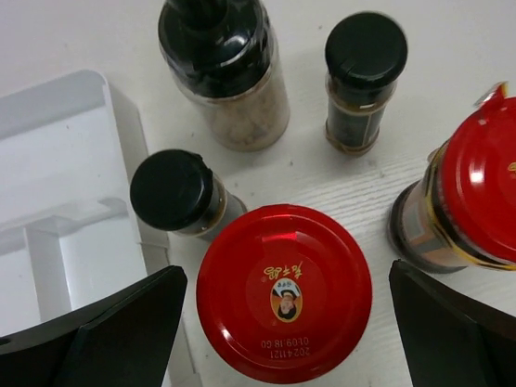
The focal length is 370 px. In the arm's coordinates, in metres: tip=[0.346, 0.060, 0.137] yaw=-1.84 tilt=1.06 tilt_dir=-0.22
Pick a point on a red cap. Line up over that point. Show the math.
Red cap: at (283, 289)
Spot straight below the gripper: (286, 272)
Gap right in the image ≈ 0.001 m
Gap up in the image ≈ -0.007 m
Image right, in the arm's axes = (cos(yaw), sin(yaw)) = (cos(-1.84), sin(-1.84)) = (-0.266, -0.964)
Image up, in the arm's axes = (-sin(yaw), cos(yaw)) = (0.964, -0.266)
Move = gap right × image right + gap up × image up = 0.001 × (-0.266, -0.964) + (-0.007) × (0.964, -0.266) = (-0.007, 0.001) m
Goal = tip + move = (0.346, 0.060) + (-0.007, 0.001) = (0.339, 0.061) m
Distance to move = √((-0.007)² + 0.001²) = 0.007 m
Lined up before moving (within 0.02 m)? 0.007 < 0.02, so yes
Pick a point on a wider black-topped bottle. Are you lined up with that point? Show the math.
Wider black-topped bottle: at (219, 45)
Spot straight below the gripper: (286, 272)
Gap right in the image ≈ -0.033 m
Gap up in the image ≈ 0.108 m
Image right, in the arm's axes = (cos(yaw), sin(yaw)) = (cos(-1.84), sin(-1.84)) = (-0.266, -0.964)
Image up, in the arm's axes = (-sin(yaw), cos(yaw)) = (0.964, -0.266)
Move = gap right × image right + gap up × image up = -0.033 × (-0.266, -0.964) + 0.108 × (0.964, -0.266) = (0.113, 0.003) m
Goal = tip + move = (0.346, 0.060) + (0.113, 0.003) = (0.459, 0.063) m
Distance to move = √(0.113² + 0.003²) = 0.113 m
Lined up (within 0.02 m)? 0.113 ≥ 0.02, so no
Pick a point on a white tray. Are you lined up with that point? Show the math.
White tray: at (75, 244)
Spot straight below the gripper: (286, 272)
Gap right in the image ≈ -0.176 m
Gap up in the image ≈ 0.029 m
Image right, in the arm's axes = (cos(yaw), sin(yaw)) = (cos(-1.84), sin(-1.84)) = (-0.266, -0.964)
Image up, in the arm's axes = (-sin(yaw), cos(yaw)) = (0.964, -0.266)
Move = gap right × image right + gap up × image up = -0.176 × (-0.266, -0.964) + 0.029 × (0.964, -0.266) = (0.075, 0.162) m
Goal = tip + move = (0.346, 0.060) + (0.075, 0.162) = (0.421, 0.222) m
Distance to move = √(0.075² + 0.162²) = 0.179 m
Lined up (within 0.02 m)? 0.179 ≥ 0.02, so no
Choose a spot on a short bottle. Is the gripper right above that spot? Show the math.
Short bottle: at (178, 196)
Spot straight below the gripper: (286, 272)
Gap right in the image ≈ -0.053 m
Gap up in the image ≈ 0.036 m
Image right, in the arm's axes = (cos(yaw), sin(yaw)) = (cos(-1.84), sin(-1.84)) = (-0.266, -0.964)
Image up, in the arm's axes = (-sin(yaw), cos(yaw)) = (0.964, -0.266)
Move = gap right × image right + gap up × image up = -0.053 × (-0.266, -0.964) + 0.036 × (0.964, -0.266) = (0.049, 0.042) m
Goal = tip + move = (0.346, 0.060) + (0.049, 0.042) = (0.395, 0.102) m
Distance to move = √(0.049² + 0.042²) = 0.065 m
Lined up (within 0.02 m)? 0.065 ≥ 0.02, so no
